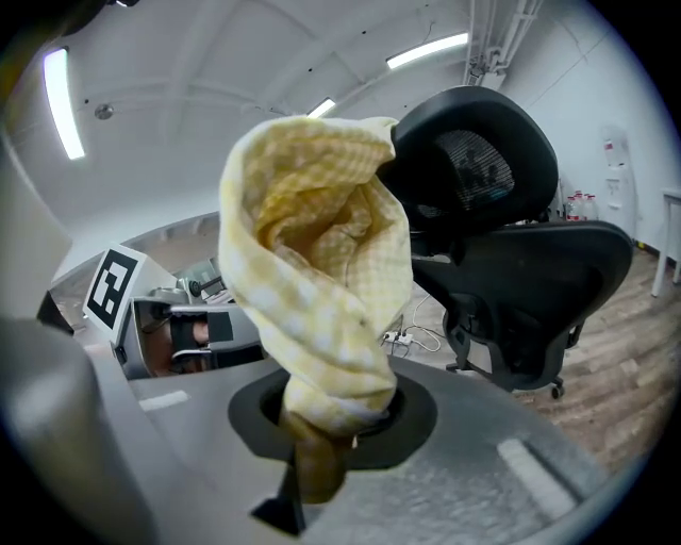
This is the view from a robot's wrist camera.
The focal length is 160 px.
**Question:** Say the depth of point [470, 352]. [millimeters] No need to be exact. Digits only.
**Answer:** 390

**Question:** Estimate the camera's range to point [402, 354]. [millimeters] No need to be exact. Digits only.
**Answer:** 1007

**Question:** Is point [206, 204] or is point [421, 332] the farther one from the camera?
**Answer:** point [206, 204]

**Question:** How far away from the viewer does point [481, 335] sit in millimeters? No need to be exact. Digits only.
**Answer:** 315

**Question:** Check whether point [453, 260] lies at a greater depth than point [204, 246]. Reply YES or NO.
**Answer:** NO.

